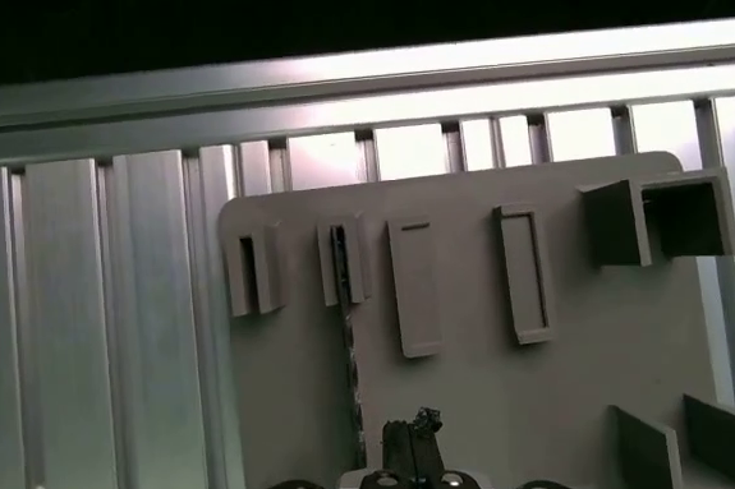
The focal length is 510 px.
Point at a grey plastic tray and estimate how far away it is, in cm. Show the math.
Position in the image: (526, 298)
Opposite edges: (240, 385), (706, 334)
Apparent span = sqrt((706 - 240)^2 + (385 - 334)^2) = 469 px
Physical span ≈ 20.5 cm
Distance from the camera = focal length * physical span / apparent span = 510 * 20.5 / 469 = 22.3 cm
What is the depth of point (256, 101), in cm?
23.6
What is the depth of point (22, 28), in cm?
96.0
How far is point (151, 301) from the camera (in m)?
0.222
